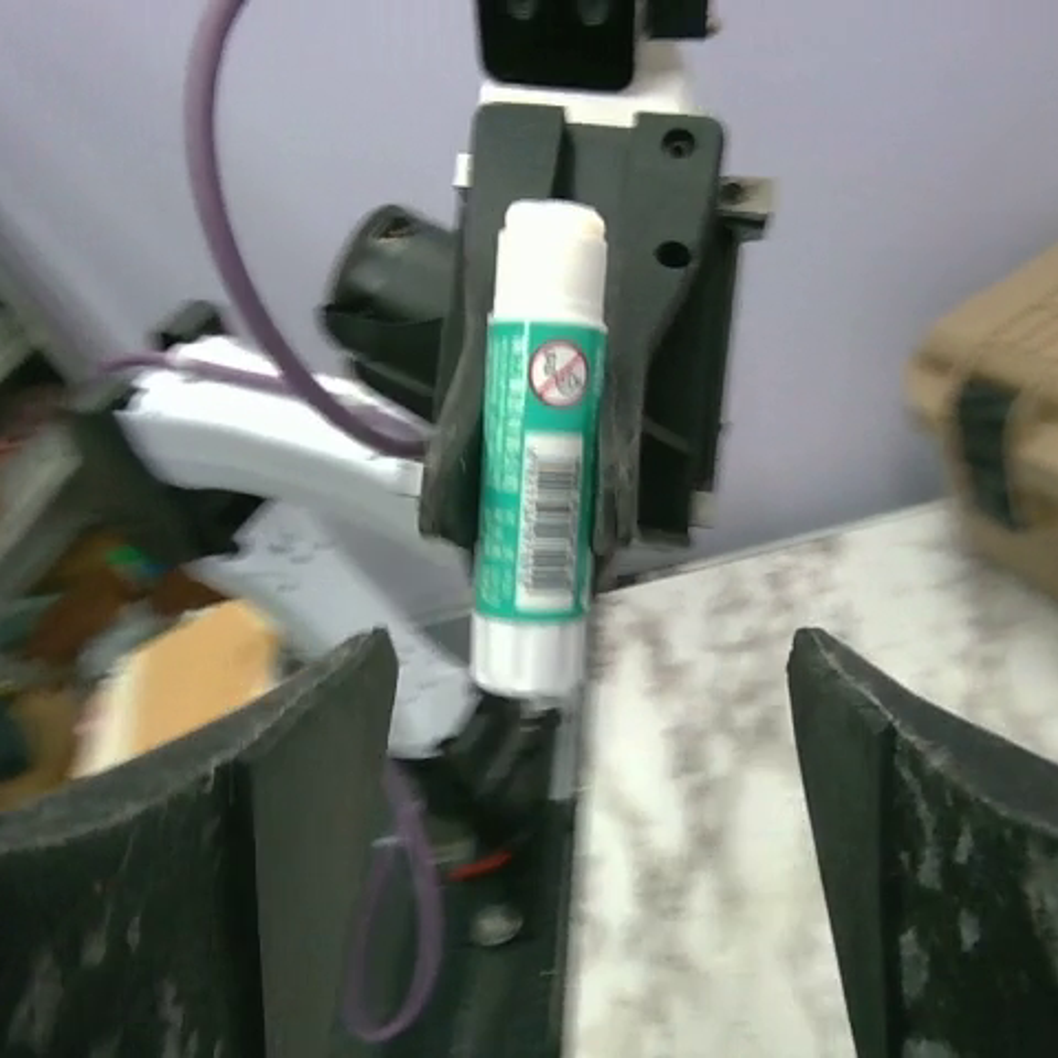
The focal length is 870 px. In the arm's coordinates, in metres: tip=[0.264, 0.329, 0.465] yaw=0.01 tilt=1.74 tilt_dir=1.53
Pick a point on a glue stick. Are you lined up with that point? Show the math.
Glue stick: pixel (545, 347)
Spot straight below the gripper: (590, 648)
Gap right in the image ≈ 0.009 m (as if seen from straight overhead; perspective puts the point's pixel left of the landing spot)
Gap up in the image ≈ 0.019 m
Image right, in the arm's axes = (cos(yaw), sin(yaw)) = (cos(0.01), sin(0.01)) = (1.000, 0.010)
Image up, in the arm's axes = (-sin(yaw), cos(yaw)) = (-0.010, 1.000)
Move = gap right × image right + gap up × image up = 0.009 × (1.000, 0.010) + 0.019 × (-0.010, 1.000) = (0.009, 0.019) m
Target = tip + move = (0.264, 0.329) + (0.009, 0.019) = (0.273, 0.348) m
Distance to move = √(0.009² + 0.019²) = 0.021 m
Lined up (within 0.02 m)? 0.021 ≥ 0.02, so no
